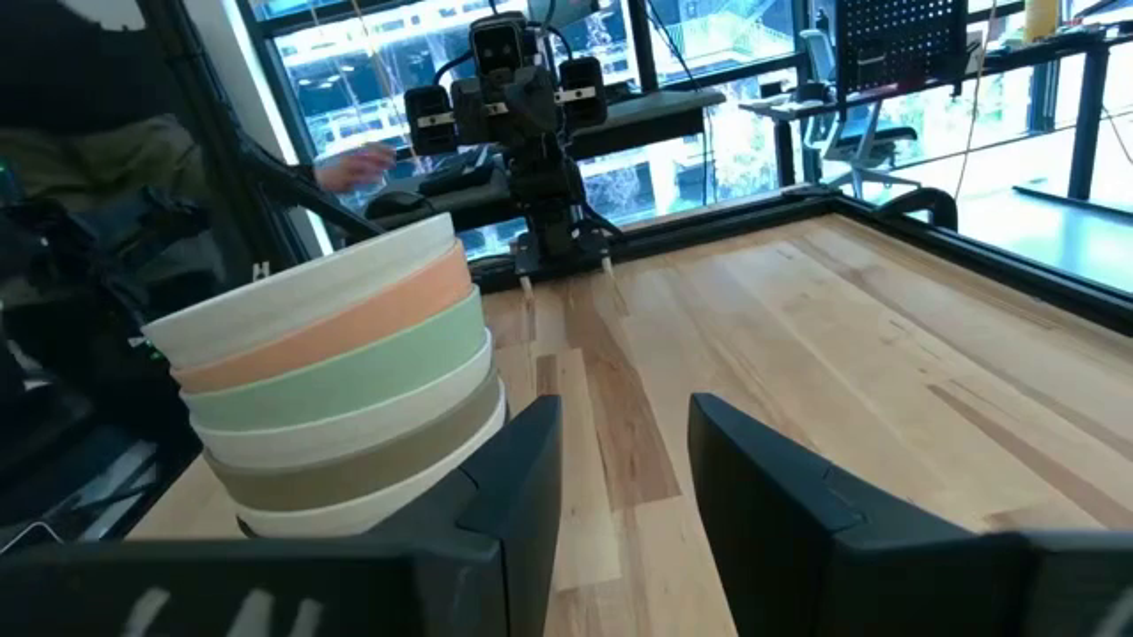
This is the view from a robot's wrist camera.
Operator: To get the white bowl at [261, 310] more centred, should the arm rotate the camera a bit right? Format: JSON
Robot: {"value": "no"}
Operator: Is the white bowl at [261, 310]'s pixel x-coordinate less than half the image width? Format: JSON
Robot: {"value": "yes"}
